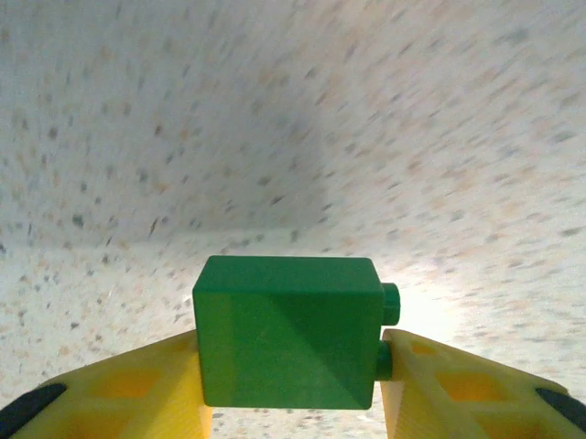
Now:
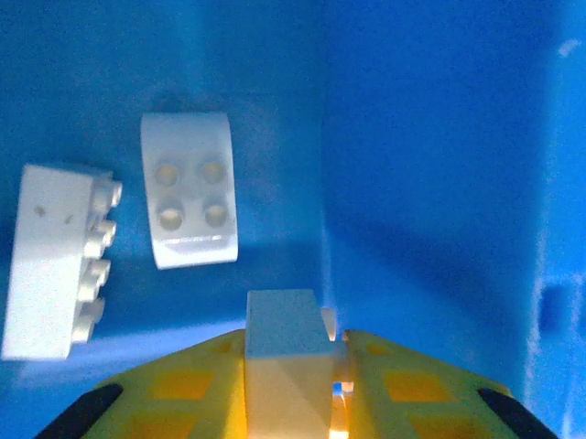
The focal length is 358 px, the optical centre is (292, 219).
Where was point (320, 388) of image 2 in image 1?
moved
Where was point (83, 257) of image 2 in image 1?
out of view
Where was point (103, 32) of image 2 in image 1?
out of view
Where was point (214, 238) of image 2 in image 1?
out of view
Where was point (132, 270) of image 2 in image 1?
out of view
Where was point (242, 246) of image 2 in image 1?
out of view
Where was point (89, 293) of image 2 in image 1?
out of view
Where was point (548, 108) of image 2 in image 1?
out of view
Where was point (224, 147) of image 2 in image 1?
out of view
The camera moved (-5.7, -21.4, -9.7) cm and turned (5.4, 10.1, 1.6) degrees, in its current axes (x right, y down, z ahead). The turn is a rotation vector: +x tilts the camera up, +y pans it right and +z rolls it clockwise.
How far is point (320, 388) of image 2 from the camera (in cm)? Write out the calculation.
In image 1: it moved, so can't triangulate
Depth ~ 7.6 cm
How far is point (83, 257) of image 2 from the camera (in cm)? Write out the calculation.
In image 1: out of view, so can't triangulate
Depth ~ 11.6 cm
